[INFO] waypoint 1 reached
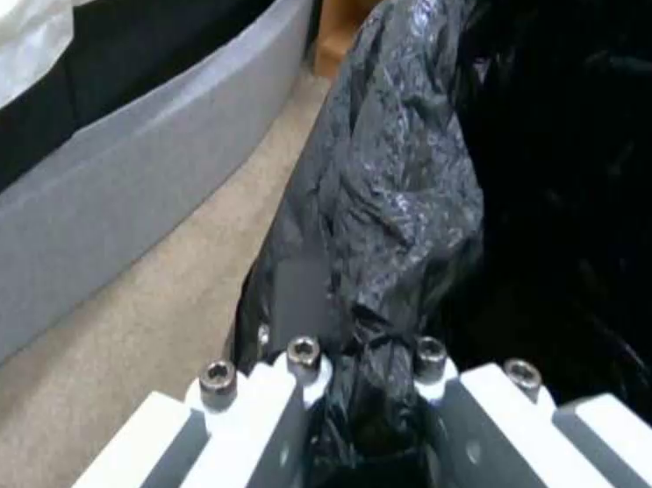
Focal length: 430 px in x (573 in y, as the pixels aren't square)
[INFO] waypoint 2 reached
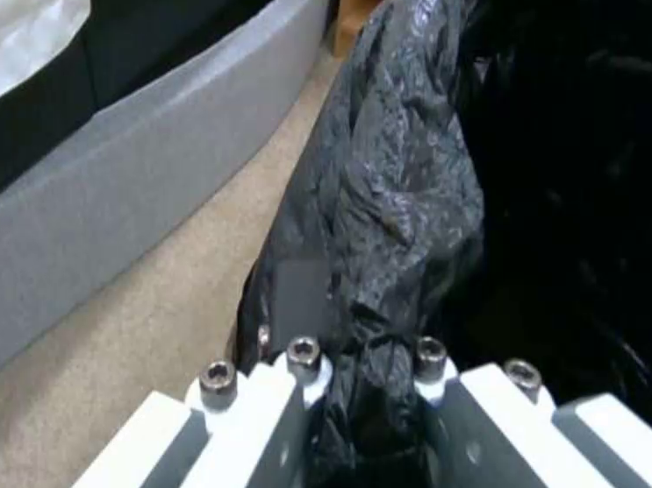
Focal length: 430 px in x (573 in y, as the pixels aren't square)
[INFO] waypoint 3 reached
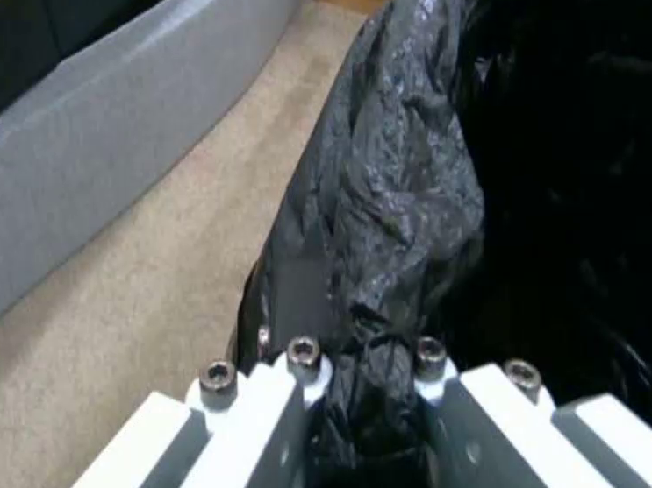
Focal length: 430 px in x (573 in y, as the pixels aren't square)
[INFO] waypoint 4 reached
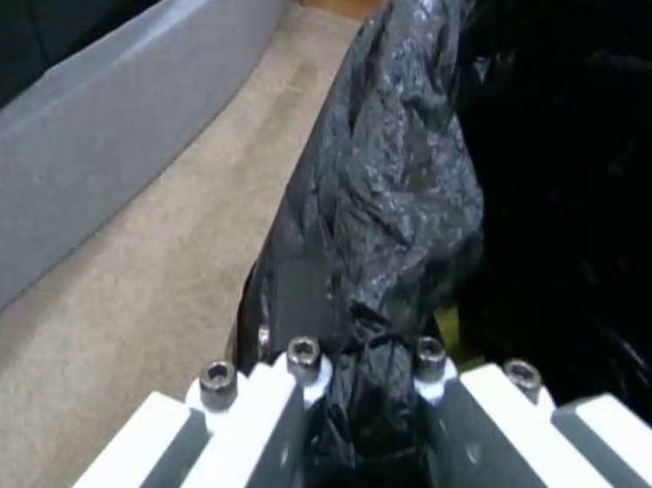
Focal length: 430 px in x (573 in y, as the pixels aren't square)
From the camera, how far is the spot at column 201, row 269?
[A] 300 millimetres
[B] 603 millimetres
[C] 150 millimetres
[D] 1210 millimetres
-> [B] 603 millimetres
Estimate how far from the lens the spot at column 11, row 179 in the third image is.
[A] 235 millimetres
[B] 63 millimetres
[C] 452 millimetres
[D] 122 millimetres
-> [C] 452 millimetres
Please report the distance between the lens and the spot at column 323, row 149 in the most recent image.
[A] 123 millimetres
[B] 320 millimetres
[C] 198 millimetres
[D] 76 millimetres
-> [A] 123 millimetres
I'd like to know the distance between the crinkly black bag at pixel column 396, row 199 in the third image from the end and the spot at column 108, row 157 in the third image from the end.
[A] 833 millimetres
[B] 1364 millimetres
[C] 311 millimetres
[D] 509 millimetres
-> [D] 509 millimetres
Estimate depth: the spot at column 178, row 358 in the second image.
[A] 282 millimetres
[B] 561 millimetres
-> [B] 561 millimetres
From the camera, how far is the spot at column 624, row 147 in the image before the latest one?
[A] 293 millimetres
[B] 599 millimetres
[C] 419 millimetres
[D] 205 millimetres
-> [D] 205 millimetres
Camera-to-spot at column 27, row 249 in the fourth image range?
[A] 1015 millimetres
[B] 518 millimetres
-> [B] 518 millimetres
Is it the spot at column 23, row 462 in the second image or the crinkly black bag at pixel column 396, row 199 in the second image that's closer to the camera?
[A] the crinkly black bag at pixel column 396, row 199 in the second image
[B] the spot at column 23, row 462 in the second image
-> [A] the crinkly black bag at pixel column 396, row 199 in the second image
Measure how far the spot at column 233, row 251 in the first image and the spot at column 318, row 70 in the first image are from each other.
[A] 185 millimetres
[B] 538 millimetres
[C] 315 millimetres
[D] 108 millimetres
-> [B] 538 millimetres
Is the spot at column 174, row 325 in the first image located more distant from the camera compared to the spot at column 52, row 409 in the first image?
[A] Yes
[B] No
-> [A] Yes
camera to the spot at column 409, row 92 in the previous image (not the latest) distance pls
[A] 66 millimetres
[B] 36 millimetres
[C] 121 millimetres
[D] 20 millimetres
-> [C] 121 millimetres
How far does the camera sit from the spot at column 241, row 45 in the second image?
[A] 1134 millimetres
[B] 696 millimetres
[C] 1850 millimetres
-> [B] 696 millimetres
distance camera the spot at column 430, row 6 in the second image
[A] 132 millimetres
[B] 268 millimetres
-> [A] 132 millimetres
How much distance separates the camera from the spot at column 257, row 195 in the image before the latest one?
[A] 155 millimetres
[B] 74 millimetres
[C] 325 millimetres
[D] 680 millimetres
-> [D] 680 millimetres
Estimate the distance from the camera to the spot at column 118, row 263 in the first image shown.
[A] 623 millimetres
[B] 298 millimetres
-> [A] 623 millimetres
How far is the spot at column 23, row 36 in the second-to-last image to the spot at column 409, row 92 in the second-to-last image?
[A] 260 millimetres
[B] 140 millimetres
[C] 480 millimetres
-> [C] 480 millimetres
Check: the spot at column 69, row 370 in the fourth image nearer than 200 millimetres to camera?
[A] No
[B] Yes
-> [A] No
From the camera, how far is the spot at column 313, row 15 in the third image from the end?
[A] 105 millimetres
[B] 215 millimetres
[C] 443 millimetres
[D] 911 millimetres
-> [D] 911 millimetres
